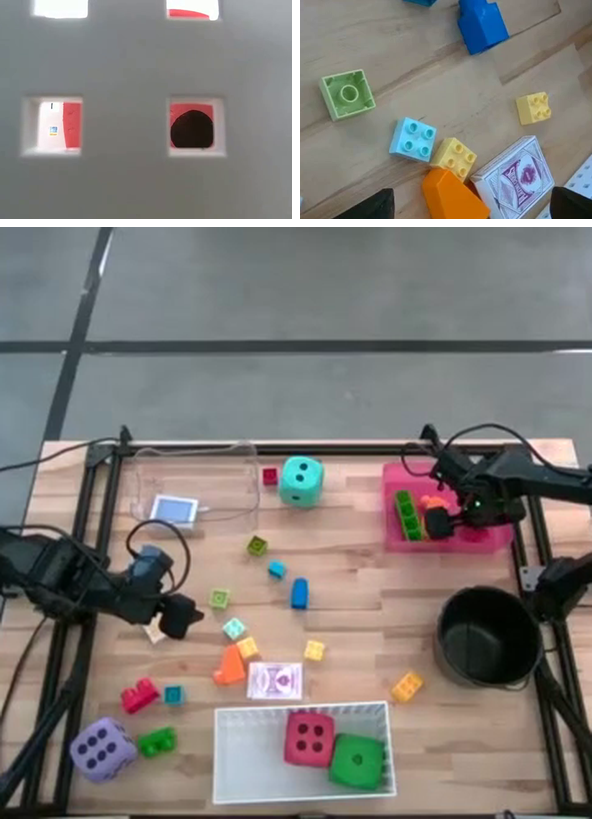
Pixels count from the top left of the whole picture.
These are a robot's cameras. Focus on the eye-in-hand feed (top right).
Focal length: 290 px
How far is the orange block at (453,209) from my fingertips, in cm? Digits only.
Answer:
14.6
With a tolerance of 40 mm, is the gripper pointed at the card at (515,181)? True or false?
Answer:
False.
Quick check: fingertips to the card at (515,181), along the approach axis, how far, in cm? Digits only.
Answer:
18.0
